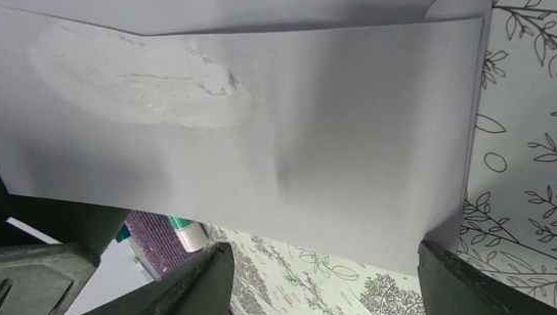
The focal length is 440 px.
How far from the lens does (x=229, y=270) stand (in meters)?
0.142

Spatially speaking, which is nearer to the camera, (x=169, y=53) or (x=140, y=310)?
(x=140, y=310)

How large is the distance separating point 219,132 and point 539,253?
0.121m

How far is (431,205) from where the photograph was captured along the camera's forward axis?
0.134 metres

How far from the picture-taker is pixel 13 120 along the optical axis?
21.3 cm

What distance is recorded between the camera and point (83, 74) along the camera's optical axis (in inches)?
7.65

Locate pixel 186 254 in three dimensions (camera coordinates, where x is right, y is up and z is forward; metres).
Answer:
(-0.078, -0.084, 0.388)

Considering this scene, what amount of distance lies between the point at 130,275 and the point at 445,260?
79.4 centimetres

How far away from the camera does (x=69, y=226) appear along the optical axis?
232 mm

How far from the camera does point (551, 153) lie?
0.320 ft

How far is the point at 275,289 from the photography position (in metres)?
0.300

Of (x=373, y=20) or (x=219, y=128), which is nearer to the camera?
(x=373, y=20)

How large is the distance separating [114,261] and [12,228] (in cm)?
58.8

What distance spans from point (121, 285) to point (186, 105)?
721 millimetres

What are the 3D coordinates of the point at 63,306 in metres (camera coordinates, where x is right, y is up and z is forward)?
(-0.092, -0.065, 0.197)

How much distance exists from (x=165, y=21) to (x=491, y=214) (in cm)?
12.9

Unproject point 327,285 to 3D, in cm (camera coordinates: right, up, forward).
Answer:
(2.6, -6.9, 23.1)

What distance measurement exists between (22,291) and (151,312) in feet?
0.452

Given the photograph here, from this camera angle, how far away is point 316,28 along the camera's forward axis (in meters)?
0.131

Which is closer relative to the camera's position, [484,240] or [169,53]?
[484,240]

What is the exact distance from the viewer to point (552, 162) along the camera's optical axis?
0.098 metres

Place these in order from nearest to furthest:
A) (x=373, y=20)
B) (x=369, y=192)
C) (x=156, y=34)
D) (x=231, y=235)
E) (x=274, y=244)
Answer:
(x=373, y=20) < (x=369, y=192) < (x=156, y=34) < (x=274, y=244) < (x=231, y=235)

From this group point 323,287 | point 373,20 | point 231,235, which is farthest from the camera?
point 231,235
